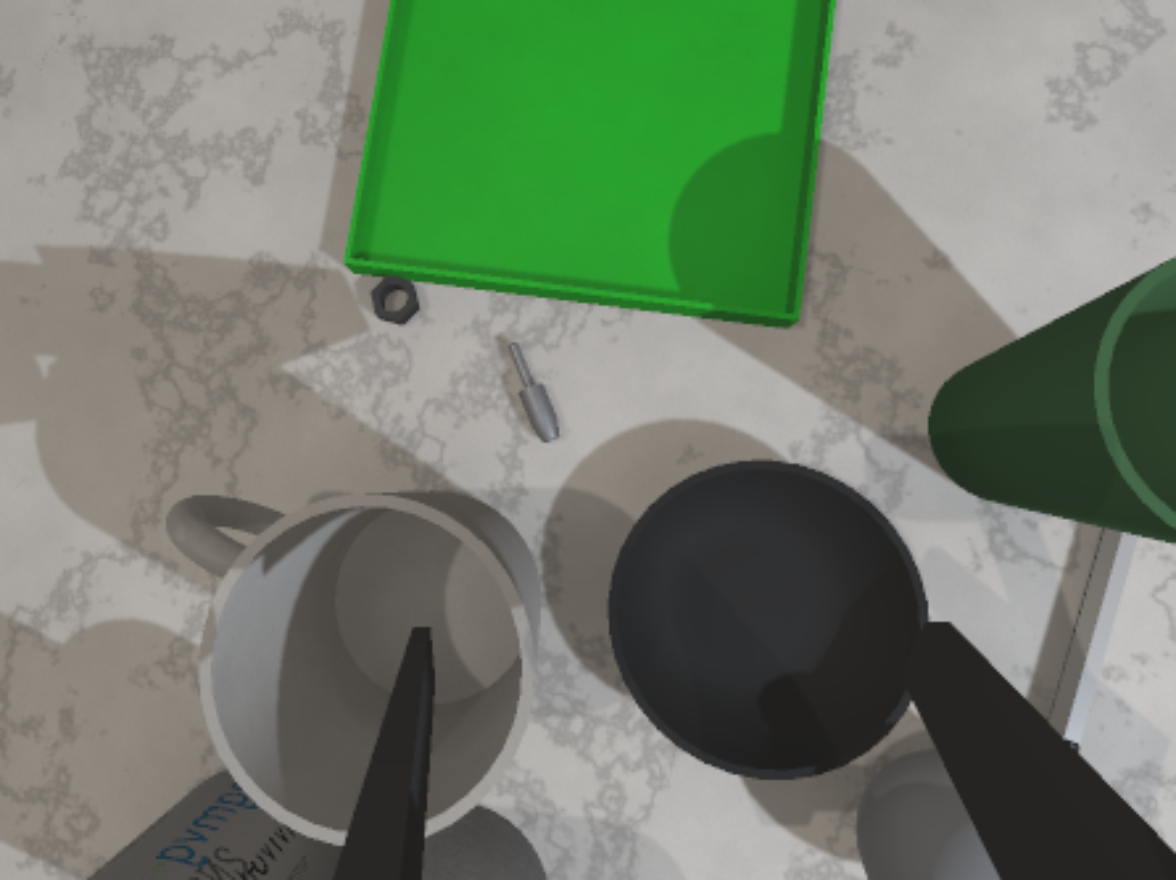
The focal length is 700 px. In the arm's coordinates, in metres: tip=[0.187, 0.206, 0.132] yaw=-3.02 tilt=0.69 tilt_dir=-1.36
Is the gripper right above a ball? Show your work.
Ball: at (937, 870)
Going straight down, the gripper lands at: (614, 570)
Gap right in the picture ≈ 0.081 m
Gap up in the picture ≈ -0.077 m
Picture right, in the arm's axes = (cos(yaw), sin(yaw)) = (cos(-3.02), sin(-3.02)) = (-0.993, -0.121)
Picture up, in the arm's axes = (-sin(yaw), cos(yaw)) = (0.121, -0.993)
Move = gap right × picture right + gap up × picture up = 0.081 × (-0.993, -0.121) + (-0.077) × (0.121, -0.993) = (-0.090, 0.067) m
Target = tip + move = (0.187, 0.206) + (-0.090, 0.067) = (0.097, 0.273) m
Distance to move = √((-0.090)² + 0.067²) = 0.112 m
Lined up (within 0.02 m)? 0.112 ≥ 0.02, so no
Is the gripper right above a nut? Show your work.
Nut: at (386, 291)
Going straight down, the gripper lands at: (614, 570)
Gap right in the picture ≈ -0.082 m
Gap up in the picture ≈ 0.104 m
Picture right, in the arm's axes = (cos(yaw), sin(yaw)) = (cos(-3.02), sin(-3.02)) = (-0.993, -0.121)
Picture up, in the arm's axes = (-sin(yaw), cos(yaw)) = (0.121, -0.993)
Move = gap right × picture right + gap up × picture up = -0.082 × (-0.993, -0.121) + 0.104 × (0.121, -0.993) = (0.094, -0.093) m
Target = tip + move = (0.187, 0.206) + (0.094, -0.093) = (0.281, 0.113) m
Distance to move = √(0.094² + (-0.093)²) = 0.132 m
Lined up (within 0.02 m)? 0.132 ≥ 0.02, so no
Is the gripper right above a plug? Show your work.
Plug: at (536, 399)
Going straight down, the gripper lands at: (614, 570)
Gap right in the picture ≈ -0.025 m
Gap up in the picture ≈ 0.059 m
Picture right, in the arm's axes = (cos(yaw), sin(yaw)) = (cos(-3.02), sin(-3.02)) = (-0.993, -0.121)
Picture up, in the arm's axes = (-sin(yaw), cos(yaw)) = (0.121, -0.993)
Move = gap right × picture right + gap up × picture up = -0.025 × (-0.993, -0.121) + 0.059 × (0.121, -0.993) = (0.032, -0.056) m
Target = tip + move = (0.187, 0.206) + (0.032, -0.056) = (0.219, 0.150) m
Distance to move = √(0.032² + (-0.056)²) = 0.064 m
Lined up (within 0.02 m)? 0.064 ≥ 0.02, so no
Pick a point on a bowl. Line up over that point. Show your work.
Bowl: at (765, 620)
Going straight down, the gripper lands at: (614, 570)
Gap right in the picture ≈ 0.053 m
Gap up in the picture ≈ -0.020 m
Picture right, in the arm's axes = (cos(yaw), sin(yaw)) = (cos(-3.02), sin(-3.02)) = (-0.993, -0.121)
Picture up, in the arm's axes = (-sin(yaw), cos(yaw)) = (0.121, -0.993)
Move = gap right × picture right + gap up × picture up = 0.053 × (-0.993, -0.121) + (-0.020) × (0.121, -0.993) = (-0.055, 0.013) m
Target = tip + move = (0.187, 0.206) + (-0.055, 0.013) = (0.132, 0.219) m
Distance to move = √((-0.055)² + 0.013²) = 0.057 m
Lined up before the move (within 0.02 m)? 0.057 ≥ 0.02, so no
